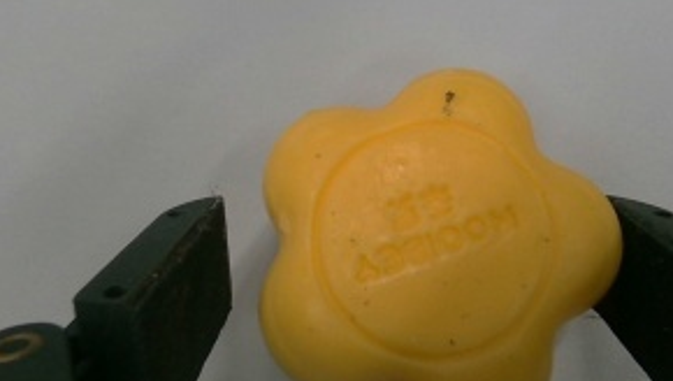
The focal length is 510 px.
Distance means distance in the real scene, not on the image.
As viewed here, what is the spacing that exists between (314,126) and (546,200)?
4.2 cm

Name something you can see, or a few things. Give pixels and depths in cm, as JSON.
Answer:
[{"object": "yellow flower-shaped soap", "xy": [437, 254], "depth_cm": 8.0}]

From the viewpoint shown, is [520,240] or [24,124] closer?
[520,240]

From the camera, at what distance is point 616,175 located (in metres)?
0.114

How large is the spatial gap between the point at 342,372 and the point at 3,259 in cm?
9.3

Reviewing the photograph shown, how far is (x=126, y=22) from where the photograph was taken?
13.6cm

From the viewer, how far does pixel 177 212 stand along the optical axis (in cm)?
9.2

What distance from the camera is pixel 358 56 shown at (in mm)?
127

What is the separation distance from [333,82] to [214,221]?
0.053m

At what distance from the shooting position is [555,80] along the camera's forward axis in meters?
0.121

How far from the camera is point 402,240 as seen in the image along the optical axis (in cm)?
8.0

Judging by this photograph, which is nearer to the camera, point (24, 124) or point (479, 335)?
point (479, 335)

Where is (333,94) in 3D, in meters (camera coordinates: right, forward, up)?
(-0.001, 0.126, 0.024)

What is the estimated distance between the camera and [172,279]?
75 mm

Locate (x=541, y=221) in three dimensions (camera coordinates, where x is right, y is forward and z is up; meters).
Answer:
(0.033, 0.080, -0.005)

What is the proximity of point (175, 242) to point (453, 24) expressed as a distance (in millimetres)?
88

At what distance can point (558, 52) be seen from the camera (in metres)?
0.122
